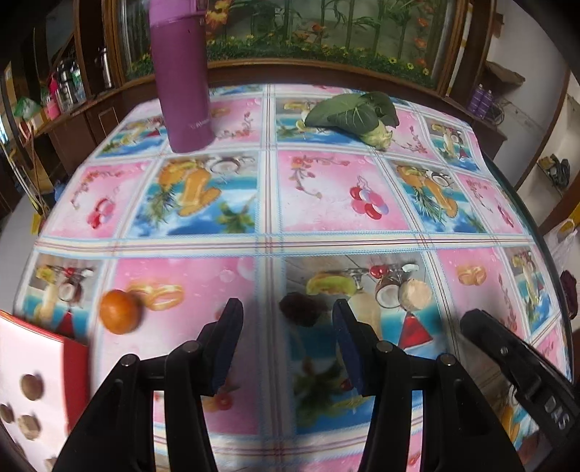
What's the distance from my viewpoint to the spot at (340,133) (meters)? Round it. The spot at (340,133) sits about 0.29 m away.
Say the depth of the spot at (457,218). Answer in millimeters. 212 mm from the camera.
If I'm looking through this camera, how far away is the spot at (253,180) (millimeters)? 216 mm or so.
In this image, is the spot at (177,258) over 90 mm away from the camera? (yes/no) Yes.
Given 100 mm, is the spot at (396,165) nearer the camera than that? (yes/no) No.
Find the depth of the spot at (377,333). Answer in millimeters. The camera is 137 mm from the spot at (377,333).
